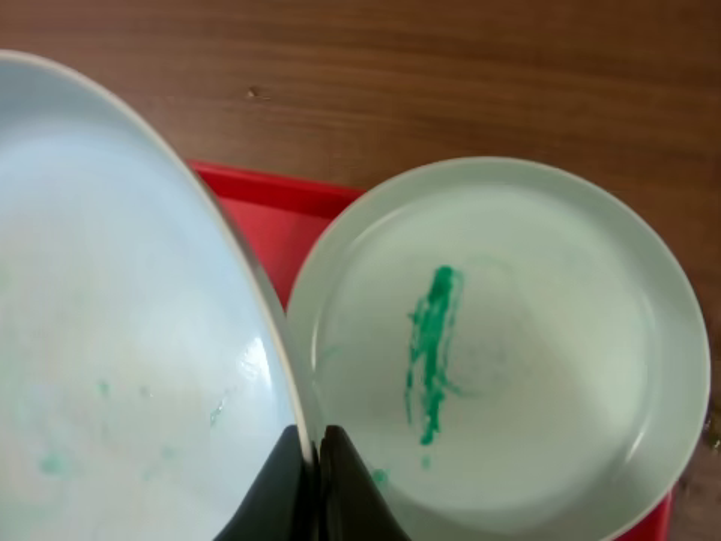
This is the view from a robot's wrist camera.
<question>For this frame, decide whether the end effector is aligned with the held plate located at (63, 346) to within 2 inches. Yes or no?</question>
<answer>No</answer>
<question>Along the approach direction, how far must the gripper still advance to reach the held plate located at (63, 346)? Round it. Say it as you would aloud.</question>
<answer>Two inches</answer>
